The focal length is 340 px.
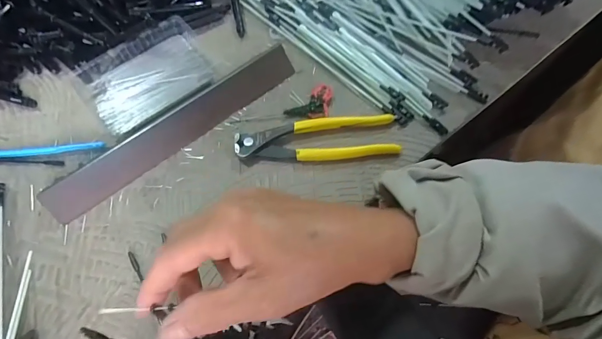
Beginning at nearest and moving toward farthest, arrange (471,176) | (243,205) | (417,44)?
(243,205) < (471,176) < (417,44)

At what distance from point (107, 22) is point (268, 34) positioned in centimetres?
18.6

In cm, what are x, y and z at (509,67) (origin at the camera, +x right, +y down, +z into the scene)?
(24.6, -12.1, 40.4)

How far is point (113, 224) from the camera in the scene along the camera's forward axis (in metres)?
0.324

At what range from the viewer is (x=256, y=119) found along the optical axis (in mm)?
373

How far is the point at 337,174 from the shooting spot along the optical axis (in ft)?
1.122

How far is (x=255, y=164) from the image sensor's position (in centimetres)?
34.6

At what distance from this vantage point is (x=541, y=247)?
183mm

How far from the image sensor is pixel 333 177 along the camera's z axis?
0.340 m

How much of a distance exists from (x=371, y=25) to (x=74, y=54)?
0.350m

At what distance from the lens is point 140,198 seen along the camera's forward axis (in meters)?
0.334

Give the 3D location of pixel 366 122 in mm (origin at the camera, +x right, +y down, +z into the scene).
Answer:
(70, -50, 363)

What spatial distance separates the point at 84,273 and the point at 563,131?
0.736 m

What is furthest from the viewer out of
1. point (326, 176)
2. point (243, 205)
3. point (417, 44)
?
point (417, 44)

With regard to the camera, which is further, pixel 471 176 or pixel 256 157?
pixel 256 157

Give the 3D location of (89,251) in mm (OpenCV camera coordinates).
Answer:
(-193, 75, 312)

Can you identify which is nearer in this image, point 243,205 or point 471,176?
point 243,205

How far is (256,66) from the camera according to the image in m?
0.381

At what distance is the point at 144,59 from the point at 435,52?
337mm

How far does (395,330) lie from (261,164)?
309mm

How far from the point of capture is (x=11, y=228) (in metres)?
0.323

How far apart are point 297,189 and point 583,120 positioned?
565 millimetres

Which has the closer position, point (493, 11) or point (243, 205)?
point (243, 205)
